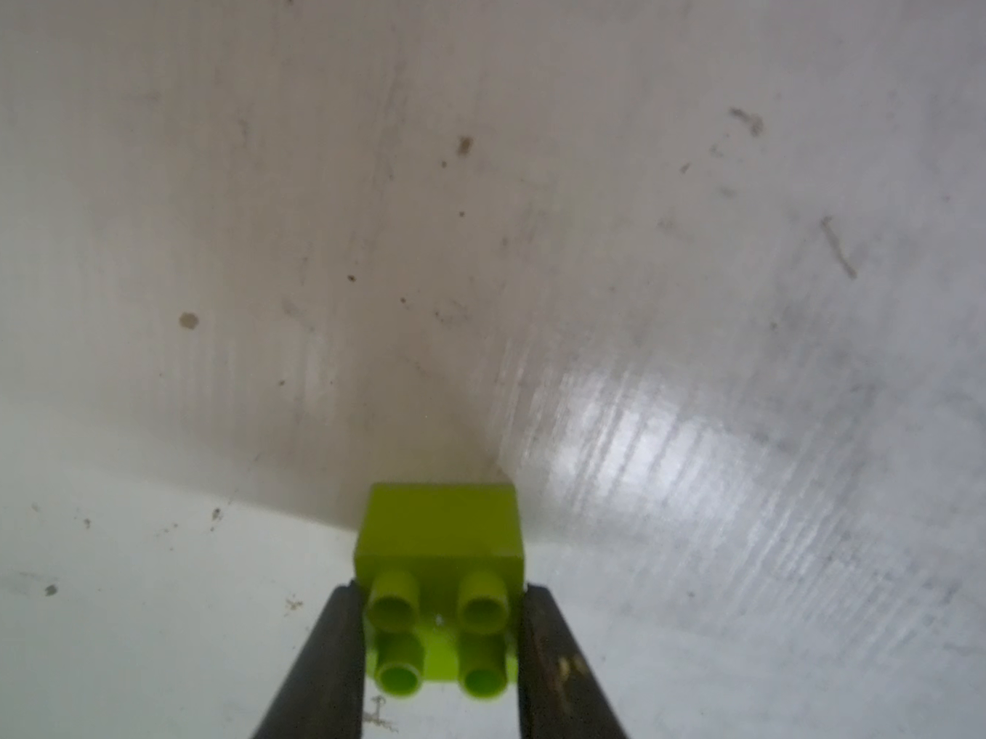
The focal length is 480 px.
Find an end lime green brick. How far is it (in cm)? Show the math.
Pixel: (441, 563)
Edge pixels: (367, 590), (522, 590)
Apparent size = 522 - 367 = 155 px
True size ≈ 2.8 cm
Depth = focal length · true size / apparent size = 480 · 2.8 / 155 = 8.7 cm
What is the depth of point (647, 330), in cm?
9.2
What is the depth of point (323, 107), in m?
0.082
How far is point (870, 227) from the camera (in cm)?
8.3
